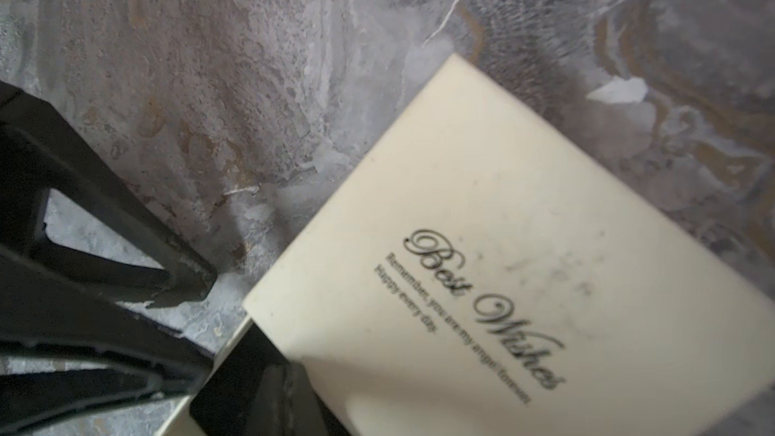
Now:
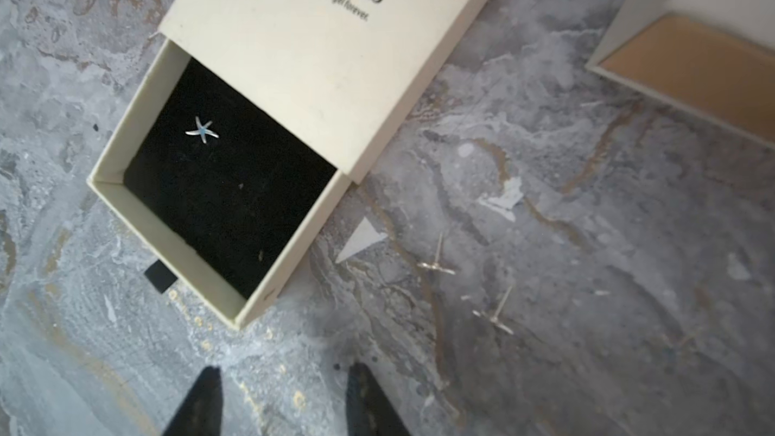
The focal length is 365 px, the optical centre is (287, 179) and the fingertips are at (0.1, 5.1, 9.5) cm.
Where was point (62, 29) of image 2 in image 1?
[124, 147]
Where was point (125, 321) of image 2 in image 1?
out of view
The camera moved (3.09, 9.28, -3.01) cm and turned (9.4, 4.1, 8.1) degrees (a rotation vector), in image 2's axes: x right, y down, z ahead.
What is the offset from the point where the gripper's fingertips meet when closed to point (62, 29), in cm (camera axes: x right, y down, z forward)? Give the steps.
In image 1: (124, 147)
Lens distortion: small
Without the rotation = (124, 147) rotated by (-9.4, -4.1, -8.1) degrees = (92, 233)
Parallax in y = 233 - 29 = 204 px
Pixels from centre = 233 - 179 = 54 px
Depth = (focal length * move down - pixels from centre * move ahead) / parallax = (365 * 9.28 - 54 * (-3.01)) / 204 = (3387.2 - (-162.54)) / 204 = 3549.74 / 204 = 17.4 cm
Right of the camera ≈ -10.7 cm
Down from the camera ≈ -6.7 cm
From the fingertips = (right, down, depth) - fingertips = (-10.7, -6.7, 17.4) - (0.1, 5.1, 9.5) = (-10.8, -11.8, 7.9) cm
Between the fingers? no
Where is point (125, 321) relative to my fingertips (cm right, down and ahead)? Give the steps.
In image 1: out of view, so can't triangulate
Depth ≈ 15.6 cm
Right of the camera ≈ -6.9 cm
Down from the camera ≈ 5.6 cm
From the fingertips = (right, down, depth) - fingertips = (-6.9, 5.6, 15.6) - (0.1, 5.1, 9.5) = (-7.0, 0.5, 6.1) cm
Between the fingers? no
